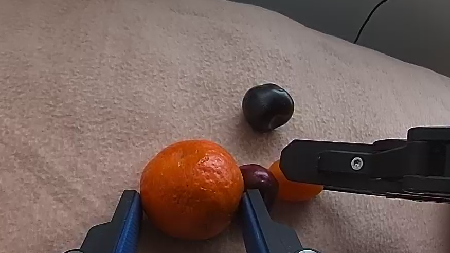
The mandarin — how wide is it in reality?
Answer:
approx. 1.6 inches
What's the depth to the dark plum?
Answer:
approx. 6.4 inches
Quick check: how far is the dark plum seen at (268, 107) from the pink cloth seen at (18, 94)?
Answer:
approx. 5.2 inches
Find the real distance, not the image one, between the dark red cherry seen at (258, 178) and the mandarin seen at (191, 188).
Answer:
approx. 1.6 inches
